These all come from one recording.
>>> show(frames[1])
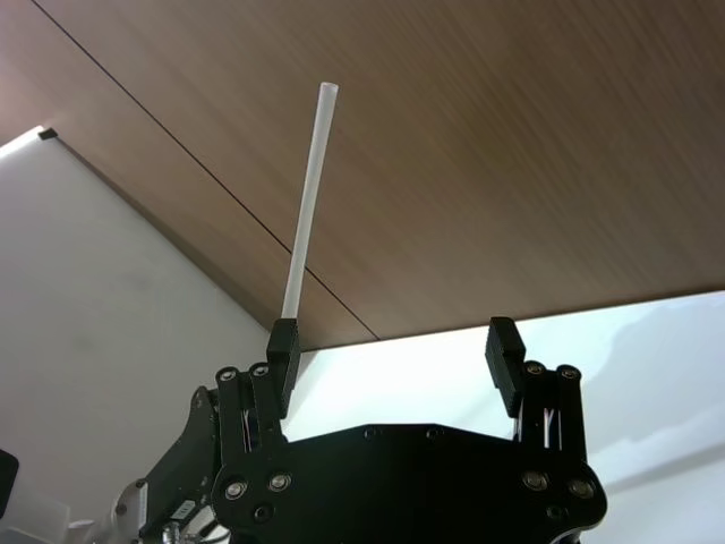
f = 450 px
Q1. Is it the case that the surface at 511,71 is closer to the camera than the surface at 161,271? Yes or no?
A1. Yes.

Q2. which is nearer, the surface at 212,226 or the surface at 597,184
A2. surface at 597,184

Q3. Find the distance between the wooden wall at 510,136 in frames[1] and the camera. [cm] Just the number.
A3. 34.1

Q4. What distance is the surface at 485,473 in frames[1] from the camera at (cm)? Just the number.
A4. 11.2

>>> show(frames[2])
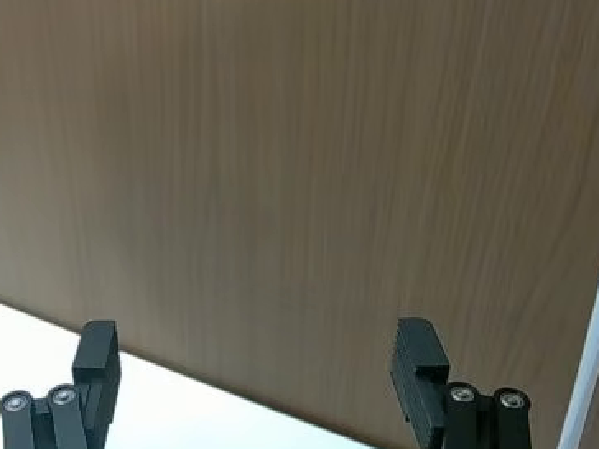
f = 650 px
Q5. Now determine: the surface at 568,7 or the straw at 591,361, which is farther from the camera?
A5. surface at 568,7

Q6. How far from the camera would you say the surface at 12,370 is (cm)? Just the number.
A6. 44.7

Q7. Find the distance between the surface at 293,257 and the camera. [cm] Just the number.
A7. 38.1

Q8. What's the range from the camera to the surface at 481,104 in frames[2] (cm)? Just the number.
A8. 30.8

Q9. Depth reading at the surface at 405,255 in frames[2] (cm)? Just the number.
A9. 35.0

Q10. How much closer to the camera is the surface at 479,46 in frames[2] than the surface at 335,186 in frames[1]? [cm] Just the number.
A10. 18.8

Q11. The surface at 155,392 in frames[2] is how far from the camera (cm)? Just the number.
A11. 43.8

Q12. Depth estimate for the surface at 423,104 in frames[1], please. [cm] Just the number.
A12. 36.2

